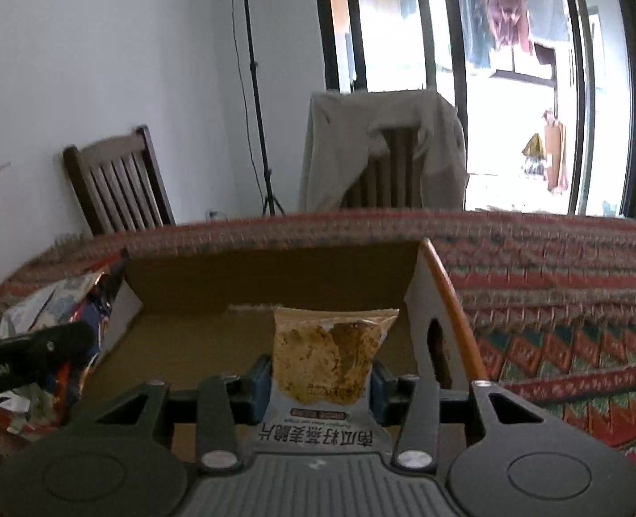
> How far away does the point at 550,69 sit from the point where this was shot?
approximately 2.52 m
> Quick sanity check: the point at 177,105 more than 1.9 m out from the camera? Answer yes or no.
no
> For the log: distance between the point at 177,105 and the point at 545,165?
approximately 3.62 m
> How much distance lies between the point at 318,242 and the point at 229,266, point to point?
approximately 0.09 m
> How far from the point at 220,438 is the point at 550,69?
approximately 4.14 m
